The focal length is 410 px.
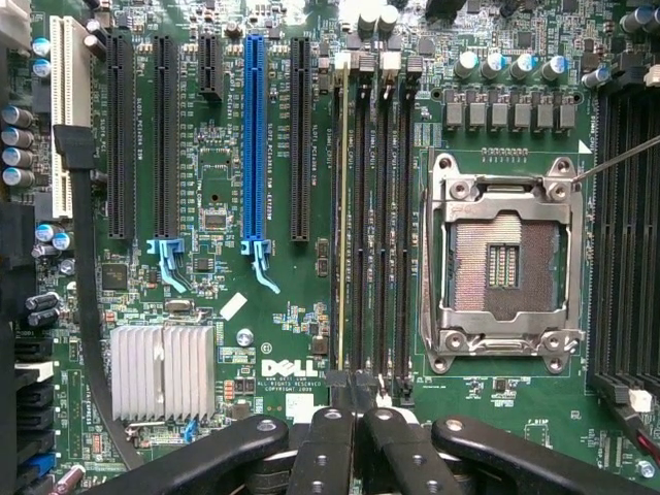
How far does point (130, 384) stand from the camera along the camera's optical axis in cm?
18.5

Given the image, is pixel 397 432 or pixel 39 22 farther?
pixel 39 22

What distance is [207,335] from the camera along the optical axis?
189 mm

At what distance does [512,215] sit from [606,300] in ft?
0.208

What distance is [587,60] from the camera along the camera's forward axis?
0.622ft

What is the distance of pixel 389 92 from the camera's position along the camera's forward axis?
0.599ft

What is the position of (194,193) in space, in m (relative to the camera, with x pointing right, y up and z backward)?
(-0.064, 0.028, -0.192)

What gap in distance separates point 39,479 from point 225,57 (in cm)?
21.8

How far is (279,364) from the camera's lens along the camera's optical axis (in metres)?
0.196

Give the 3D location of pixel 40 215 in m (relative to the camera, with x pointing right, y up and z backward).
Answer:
(-0.134, 0.017, -0.187)

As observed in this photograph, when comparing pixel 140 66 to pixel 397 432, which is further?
pixel 140 66

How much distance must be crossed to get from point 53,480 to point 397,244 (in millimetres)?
202

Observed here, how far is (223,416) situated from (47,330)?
0.308 feet

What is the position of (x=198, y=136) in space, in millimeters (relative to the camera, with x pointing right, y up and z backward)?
(-61, 54, -190)

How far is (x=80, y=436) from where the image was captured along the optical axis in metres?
0.196

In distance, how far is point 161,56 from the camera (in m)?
0.181

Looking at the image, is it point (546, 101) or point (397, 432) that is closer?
point (397, 432)

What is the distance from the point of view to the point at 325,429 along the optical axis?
100 millimetres

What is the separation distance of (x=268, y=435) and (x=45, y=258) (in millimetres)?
160

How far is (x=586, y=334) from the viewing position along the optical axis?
197mm

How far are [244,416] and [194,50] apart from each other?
0.176m
